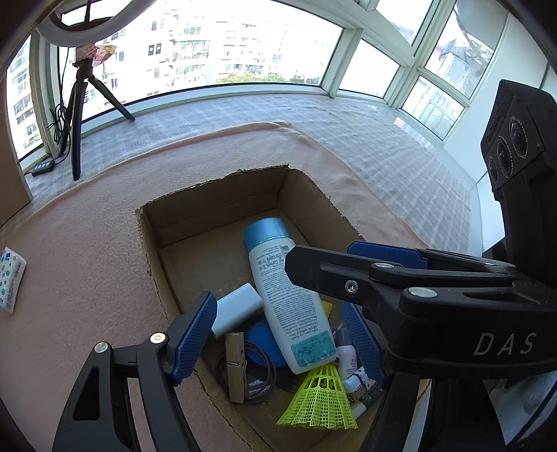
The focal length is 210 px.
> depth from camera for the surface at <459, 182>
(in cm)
67.4 cm.
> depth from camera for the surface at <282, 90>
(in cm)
56.6 cm.
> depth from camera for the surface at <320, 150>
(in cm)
38.4 cm.
